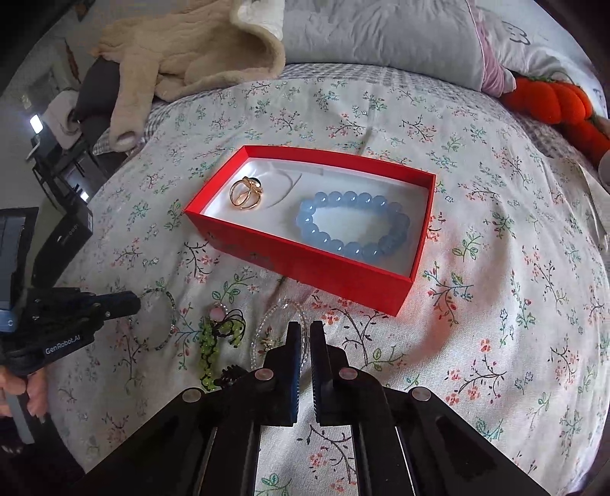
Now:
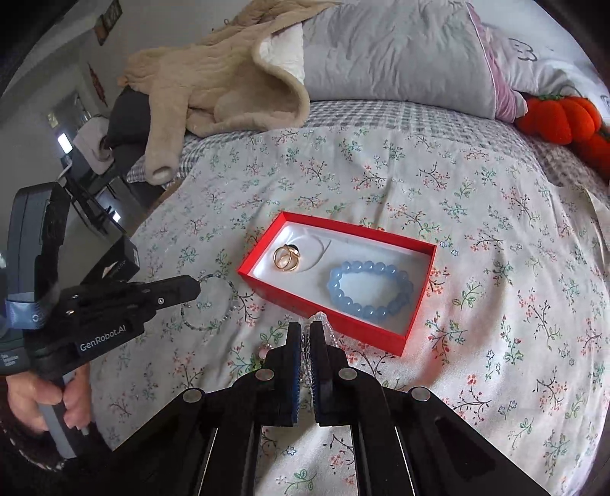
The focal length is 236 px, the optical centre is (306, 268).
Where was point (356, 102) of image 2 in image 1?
[334, 64]
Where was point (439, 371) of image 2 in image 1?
[447, 333]
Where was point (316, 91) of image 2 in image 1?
[293, 52]
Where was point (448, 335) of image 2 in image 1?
[452, 290]
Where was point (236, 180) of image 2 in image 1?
[200, 135]
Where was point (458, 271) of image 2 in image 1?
[455, 218]
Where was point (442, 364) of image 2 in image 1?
[449, 325]
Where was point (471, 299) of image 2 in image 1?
[473, 250]
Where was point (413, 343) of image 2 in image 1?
[411, 300]
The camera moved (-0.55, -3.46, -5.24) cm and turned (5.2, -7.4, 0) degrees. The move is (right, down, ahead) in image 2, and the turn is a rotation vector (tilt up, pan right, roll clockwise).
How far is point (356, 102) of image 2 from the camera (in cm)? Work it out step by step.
Same point in image 1: (334, 64)
Lens distortion: too large to triangulate
Depth by eye ≈ 55.2 cm
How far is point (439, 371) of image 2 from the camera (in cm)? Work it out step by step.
Same point in image 1: (447, 333)
Lens distortion: too large to triangulate
Depth by eye ≈ 17.0 cm
